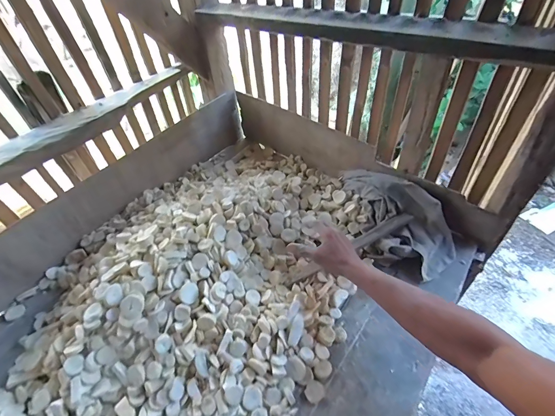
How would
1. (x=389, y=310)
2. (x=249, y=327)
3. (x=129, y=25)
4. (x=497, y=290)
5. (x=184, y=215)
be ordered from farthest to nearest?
(x=497, y=290) > (x=129, y=25) > (x=184, y=215) > (x=249, y=327) > (x=389, y=310)

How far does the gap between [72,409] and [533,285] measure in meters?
1.867

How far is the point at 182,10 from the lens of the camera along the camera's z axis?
32.33 inches

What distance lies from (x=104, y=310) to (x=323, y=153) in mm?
639

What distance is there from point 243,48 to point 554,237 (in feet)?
6.234

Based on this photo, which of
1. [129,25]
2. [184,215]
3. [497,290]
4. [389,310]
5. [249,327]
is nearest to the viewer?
[389,310]

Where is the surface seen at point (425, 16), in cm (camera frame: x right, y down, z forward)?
(28.1, -36.2, 57.0)

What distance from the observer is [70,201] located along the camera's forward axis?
2.404 feet

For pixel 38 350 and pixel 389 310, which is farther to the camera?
pixel 38 350

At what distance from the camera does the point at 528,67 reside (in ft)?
1.514

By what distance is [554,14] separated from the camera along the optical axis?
0.465 metres

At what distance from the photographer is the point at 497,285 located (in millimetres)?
1481

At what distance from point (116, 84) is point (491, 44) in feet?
2.746

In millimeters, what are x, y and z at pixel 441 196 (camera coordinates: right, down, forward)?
(363, -26, 667)

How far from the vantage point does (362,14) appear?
0.633m

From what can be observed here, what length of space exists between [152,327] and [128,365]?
0.079 metres

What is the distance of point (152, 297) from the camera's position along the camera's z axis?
1.771ft

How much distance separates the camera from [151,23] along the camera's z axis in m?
0.714

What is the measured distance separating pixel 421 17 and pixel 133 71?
0.716 m

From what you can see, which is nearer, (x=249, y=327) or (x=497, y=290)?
(x=249, y=327)

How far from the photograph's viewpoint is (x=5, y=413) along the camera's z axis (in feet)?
1.674

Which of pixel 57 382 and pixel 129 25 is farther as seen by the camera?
pixel 129 25

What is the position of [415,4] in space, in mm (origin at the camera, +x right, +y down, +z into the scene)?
(263, -390, 576)
